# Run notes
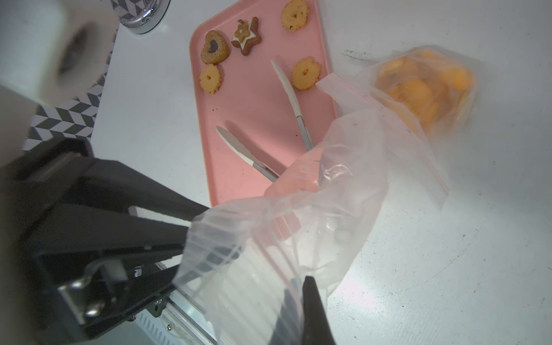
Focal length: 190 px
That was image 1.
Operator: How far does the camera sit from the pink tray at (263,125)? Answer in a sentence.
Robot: The pink tray at (263,125) sits about 28.8 centimeters away.
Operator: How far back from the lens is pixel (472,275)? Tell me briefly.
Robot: Close to 20.4 centimeters.
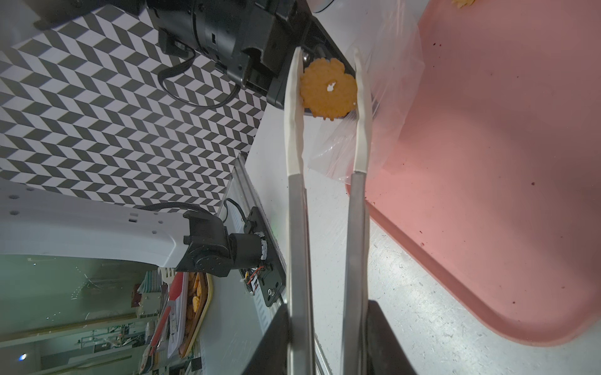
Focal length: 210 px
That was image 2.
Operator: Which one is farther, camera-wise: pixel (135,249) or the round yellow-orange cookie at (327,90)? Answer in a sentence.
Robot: The more distant is pixel (135,249).
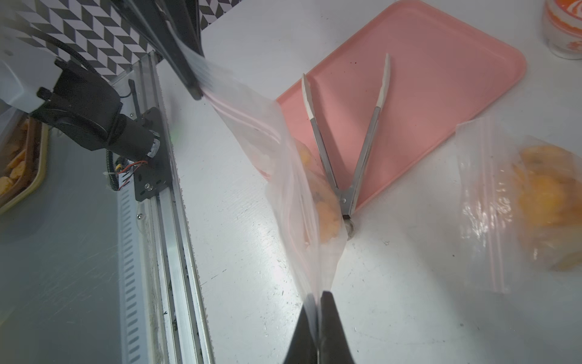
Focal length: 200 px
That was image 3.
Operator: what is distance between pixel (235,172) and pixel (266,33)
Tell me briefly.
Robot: 30.2 centimeters
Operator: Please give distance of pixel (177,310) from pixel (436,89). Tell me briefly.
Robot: Around 44.8 centimeters, point to point.
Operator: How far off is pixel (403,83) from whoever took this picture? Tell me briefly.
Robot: Looks like 29.5 centimeters.
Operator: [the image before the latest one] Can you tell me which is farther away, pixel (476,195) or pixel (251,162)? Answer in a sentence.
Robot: Pixel (251,162), it's more distant.
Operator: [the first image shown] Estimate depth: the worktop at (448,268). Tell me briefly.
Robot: Somewhere near 21.1 centimeters.
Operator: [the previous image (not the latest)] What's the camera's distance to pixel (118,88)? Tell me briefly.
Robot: 40.8 centimeters.
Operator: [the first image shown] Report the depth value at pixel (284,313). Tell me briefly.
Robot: Depth: 7.1 centimeters.
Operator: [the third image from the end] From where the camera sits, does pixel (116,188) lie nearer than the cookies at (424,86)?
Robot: Yes
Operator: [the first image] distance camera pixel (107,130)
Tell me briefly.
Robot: 41.2 centimeters, roughly.
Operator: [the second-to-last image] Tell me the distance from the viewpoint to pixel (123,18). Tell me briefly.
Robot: 35.9 centimeters, roughly.
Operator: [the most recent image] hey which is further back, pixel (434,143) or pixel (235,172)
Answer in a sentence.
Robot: Pixel (235,172) is the farther one.
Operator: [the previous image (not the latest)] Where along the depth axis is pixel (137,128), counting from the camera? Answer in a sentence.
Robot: Its depth is about 45.8 centimeters.
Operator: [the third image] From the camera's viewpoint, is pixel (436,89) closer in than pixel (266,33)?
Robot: Yes
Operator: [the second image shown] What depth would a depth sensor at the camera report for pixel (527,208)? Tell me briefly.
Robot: About 14.6 centimeters.
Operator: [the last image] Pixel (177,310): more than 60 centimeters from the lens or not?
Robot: No
